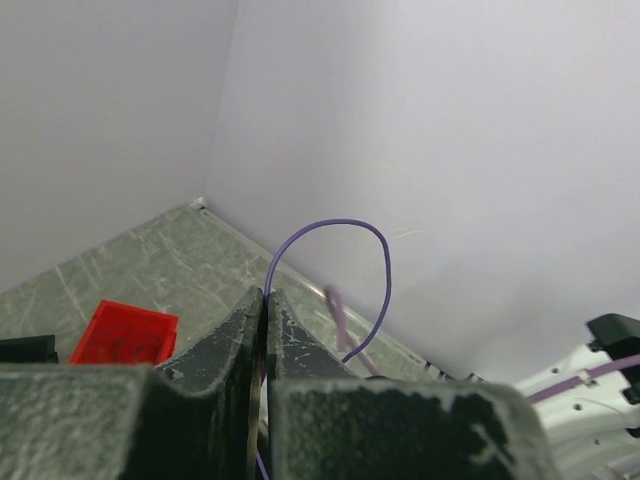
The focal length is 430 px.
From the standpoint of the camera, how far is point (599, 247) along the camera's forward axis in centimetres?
65.8

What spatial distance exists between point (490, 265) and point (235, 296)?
1.510 feet

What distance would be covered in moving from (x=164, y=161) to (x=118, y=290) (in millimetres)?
269

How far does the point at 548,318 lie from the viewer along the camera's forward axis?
0.740m

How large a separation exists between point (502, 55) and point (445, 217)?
0.260m

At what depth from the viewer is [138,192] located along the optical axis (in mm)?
823

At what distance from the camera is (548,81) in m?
0.600

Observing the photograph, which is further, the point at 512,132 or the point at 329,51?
the point at 329,51

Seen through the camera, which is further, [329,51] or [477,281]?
[477,281]

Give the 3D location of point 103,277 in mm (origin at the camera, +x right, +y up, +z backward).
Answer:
(-393, -68, -752)

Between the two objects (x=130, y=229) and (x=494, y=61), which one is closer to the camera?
(x=494, y=61)

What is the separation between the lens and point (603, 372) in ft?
1.185

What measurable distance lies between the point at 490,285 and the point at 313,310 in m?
0.327

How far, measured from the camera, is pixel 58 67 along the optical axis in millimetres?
551

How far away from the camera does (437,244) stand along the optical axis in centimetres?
78.2

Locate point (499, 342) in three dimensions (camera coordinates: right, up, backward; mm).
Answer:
(323, -186, -804)

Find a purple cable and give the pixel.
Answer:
(388, 264)

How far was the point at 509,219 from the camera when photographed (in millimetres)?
702
